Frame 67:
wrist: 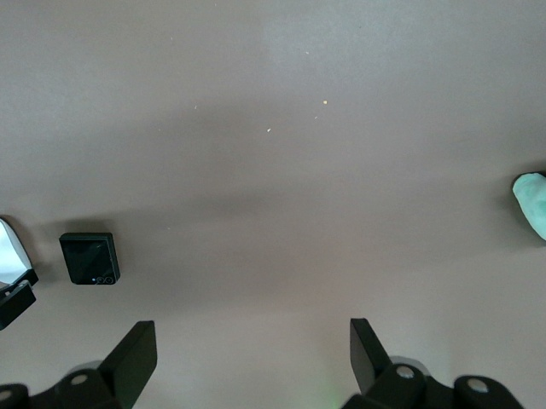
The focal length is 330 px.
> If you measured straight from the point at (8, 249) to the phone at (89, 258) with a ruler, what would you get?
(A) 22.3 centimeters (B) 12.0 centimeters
(B)
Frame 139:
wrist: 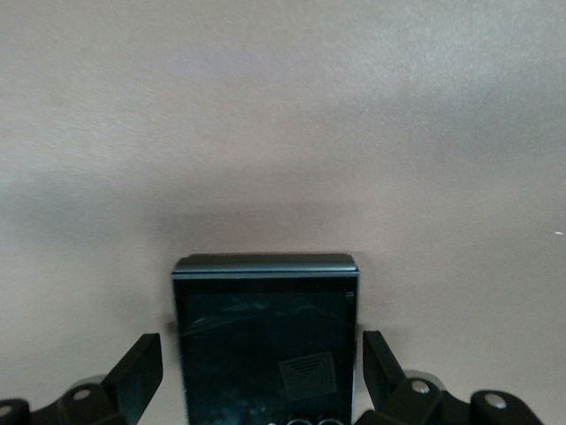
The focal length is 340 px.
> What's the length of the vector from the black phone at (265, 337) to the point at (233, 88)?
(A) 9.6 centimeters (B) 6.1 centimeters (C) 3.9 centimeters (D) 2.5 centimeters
(A)
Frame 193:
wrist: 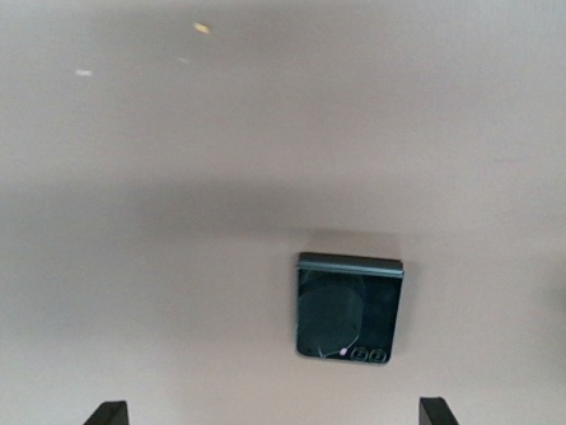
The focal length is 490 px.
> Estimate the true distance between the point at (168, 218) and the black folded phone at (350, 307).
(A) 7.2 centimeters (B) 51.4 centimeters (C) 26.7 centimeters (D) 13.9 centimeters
(D)
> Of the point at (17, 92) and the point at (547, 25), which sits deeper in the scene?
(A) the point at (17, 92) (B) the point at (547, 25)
(A)
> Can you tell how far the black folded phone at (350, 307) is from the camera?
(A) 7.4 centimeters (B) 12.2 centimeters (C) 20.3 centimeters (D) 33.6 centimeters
(D)
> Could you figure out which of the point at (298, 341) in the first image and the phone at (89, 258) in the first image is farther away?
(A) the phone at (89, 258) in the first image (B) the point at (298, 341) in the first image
(B)
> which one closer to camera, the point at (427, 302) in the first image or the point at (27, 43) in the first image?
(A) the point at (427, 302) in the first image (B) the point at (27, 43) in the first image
(B)
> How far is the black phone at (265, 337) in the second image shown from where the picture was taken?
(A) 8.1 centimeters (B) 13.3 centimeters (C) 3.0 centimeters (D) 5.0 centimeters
(B)
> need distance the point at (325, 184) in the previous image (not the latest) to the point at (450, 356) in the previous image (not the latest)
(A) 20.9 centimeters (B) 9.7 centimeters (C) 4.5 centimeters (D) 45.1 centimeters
(B)
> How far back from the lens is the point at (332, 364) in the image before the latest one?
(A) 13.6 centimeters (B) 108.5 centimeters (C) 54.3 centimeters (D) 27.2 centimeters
(A)
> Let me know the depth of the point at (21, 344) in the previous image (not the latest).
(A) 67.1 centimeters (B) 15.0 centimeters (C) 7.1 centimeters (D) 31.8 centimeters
(B)
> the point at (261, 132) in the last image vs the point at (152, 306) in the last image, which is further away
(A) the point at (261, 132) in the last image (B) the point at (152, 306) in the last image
(B)
